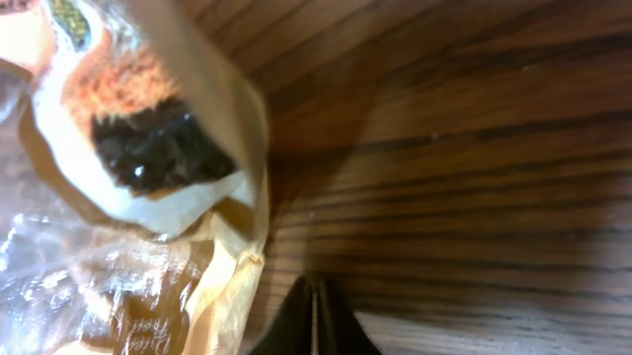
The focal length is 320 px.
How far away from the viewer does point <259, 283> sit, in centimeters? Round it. I'd estimate 11 centimeters.
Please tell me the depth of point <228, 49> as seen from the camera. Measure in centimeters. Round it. The depth is 8 centimeters.
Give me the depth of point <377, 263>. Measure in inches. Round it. About 3 inches.
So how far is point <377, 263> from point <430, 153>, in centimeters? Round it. I get 3 centimeters.
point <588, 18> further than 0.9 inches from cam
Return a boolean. True
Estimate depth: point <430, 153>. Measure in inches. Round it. Somewhere near 3 inches.
